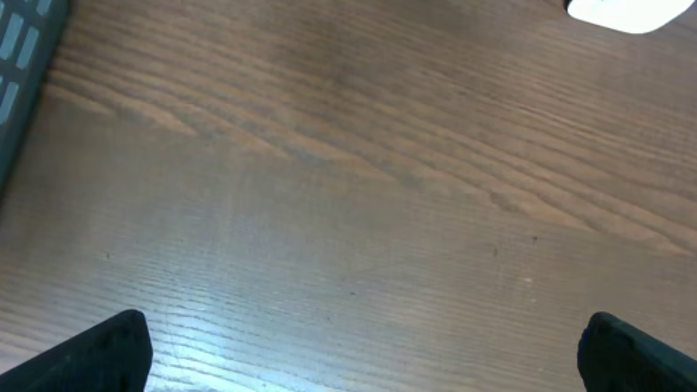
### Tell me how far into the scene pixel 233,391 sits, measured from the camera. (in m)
around 0.348 meters

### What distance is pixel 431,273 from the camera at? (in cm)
around 37.2 centimeters

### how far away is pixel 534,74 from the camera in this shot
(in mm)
around 387 millimeters

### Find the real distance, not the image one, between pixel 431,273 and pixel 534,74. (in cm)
around 19.5 centimeters

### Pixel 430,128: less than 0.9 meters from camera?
yep

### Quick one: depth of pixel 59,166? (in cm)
around 33.3 centimeters

